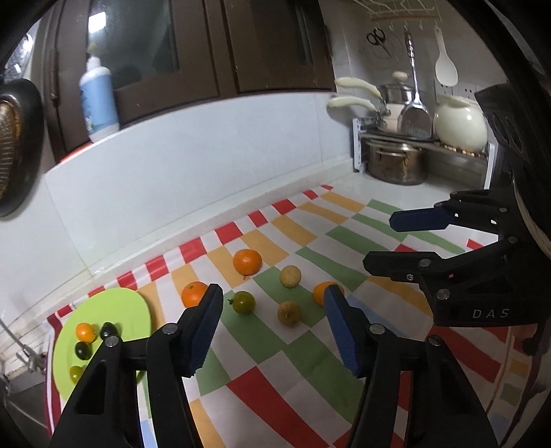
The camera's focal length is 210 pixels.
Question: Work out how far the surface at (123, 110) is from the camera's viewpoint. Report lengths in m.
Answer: about 0.27 m

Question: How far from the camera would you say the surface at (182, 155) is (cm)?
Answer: about 32 cm

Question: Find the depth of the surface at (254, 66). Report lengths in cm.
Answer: about 38 cm

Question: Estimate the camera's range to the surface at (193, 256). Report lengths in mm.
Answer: about 354 mm

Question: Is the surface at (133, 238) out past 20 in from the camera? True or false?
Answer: false

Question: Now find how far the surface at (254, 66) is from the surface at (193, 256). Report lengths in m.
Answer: about 0.44 m

